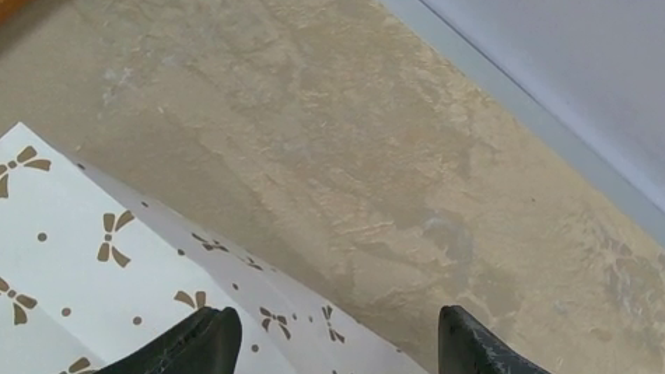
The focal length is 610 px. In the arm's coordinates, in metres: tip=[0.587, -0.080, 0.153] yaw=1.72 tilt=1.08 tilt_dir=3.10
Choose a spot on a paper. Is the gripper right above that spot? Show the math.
Paper: pixel (44, 269)
Spot straight below the gripper: (278, 325)
Gap right in the image: about -0.075 m
Gap up in the image: about 0.015 m
Image right, in the arm's axes = (cos(yaw), sin(yaw)) = (cos(1.72), sin(1.72)) = (-0.149, 0.989)
Image up, in the arm's axes = (-sin(yaw), cos(yaw)) = (-0.989, -0.149)
Move = gap right * image right + gap up * image up = -0.075 * (-0.149, 0.989) + 0.015 * (-0.989, -0.149) = (-0.004, -0.076) m
Target = tip + move = (0.587, -0.080) + (-0.004, -0.076) = (0.583, -0.156) m
Distance to move = sqrt((-0.004)^2 + (-0.076)^2) = 0.076 m
Lined up (within 0.02 m)? 0.076 >= 0.02, so no
